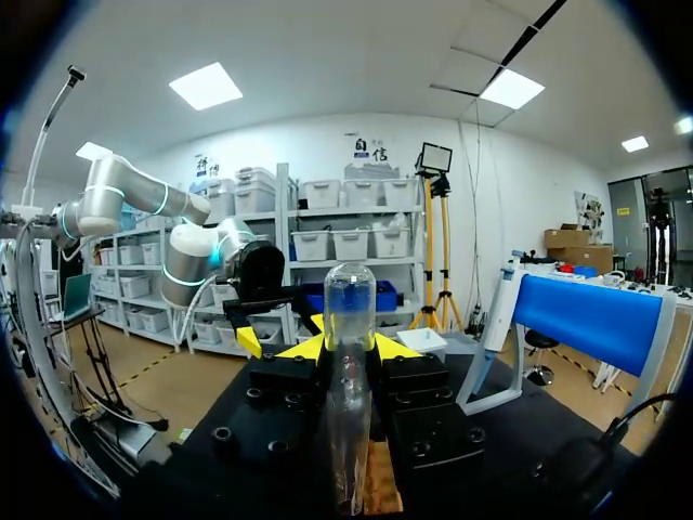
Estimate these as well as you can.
what depth is the spot at pixel x=205, y=135 at
Answer in feet. A rough figure will do. Just the number.
8
Can you tell me which is farther away, the spot at pixel x=449, y=209 or the spot at pixel x=382, y=196?
spot at pixel x=449, y=209
how about the spot at pixel x=476, y=195, is it farther than 20ft from the camera
No
Say the depth of the spot at pixel x=302, y=299. Answer in feet. A rough figure will do. Just the number.
1
Where along the depth axis is the spot at pixel x=386, y=187, counting from the camera? Answer in feet. A rough figure will do. Just the number.
6
What distance is there between the spot at pixel x=382, y=196 and the spot at pixel x=302, y=299? Answer in feet. A rough figure will do. Just the number.
6
Say the depth of the spot at pixel x=440, y=254. Answer in feet. A rough figure will do. Just the number.
8
The spot at pixel x=205, y=135 is how far from the spot at pixel x=476, y=195? Answer in feet. A rough figure will do. Just the number.
12
